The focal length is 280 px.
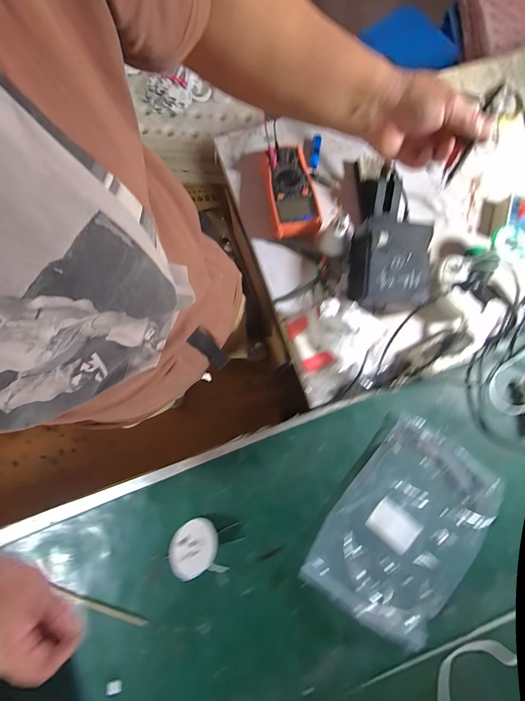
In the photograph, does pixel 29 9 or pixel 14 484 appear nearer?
pixel 29 9

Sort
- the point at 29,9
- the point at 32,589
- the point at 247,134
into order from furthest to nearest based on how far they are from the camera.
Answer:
the point at 247,134 > the point at 32,589 > the point at 29,9

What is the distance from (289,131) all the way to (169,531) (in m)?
0.80

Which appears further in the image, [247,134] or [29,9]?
[247,134]

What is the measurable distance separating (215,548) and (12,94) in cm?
53.7

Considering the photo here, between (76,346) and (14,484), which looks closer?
(76,346)

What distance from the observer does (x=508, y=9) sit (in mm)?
1063

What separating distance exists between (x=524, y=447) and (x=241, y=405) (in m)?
0.95

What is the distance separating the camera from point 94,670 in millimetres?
453

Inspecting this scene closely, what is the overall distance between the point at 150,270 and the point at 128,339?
78mm

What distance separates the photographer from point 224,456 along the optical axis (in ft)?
1.67

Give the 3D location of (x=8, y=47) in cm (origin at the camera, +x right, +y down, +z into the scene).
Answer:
(-9.9, -11.8, 11.1)

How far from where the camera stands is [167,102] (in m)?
0.79

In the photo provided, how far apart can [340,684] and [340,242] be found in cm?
75.0

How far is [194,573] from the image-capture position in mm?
434

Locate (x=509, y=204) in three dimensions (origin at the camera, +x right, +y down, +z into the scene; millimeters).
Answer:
(482, -284, 554)

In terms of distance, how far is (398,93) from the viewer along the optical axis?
26.7cm

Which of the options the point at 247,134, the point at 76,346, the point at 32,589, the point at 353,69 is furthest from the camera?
the point at 247,134

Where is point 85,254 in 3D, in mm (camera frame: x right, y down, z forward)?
(-103, -55, 165)

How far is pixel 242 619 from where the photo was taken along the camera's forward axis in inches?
18.31

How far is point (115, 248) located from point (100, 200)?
28 mm

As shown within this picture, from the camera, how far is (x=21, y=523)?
48.1 cm

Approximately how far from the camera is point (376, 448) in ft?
1.67
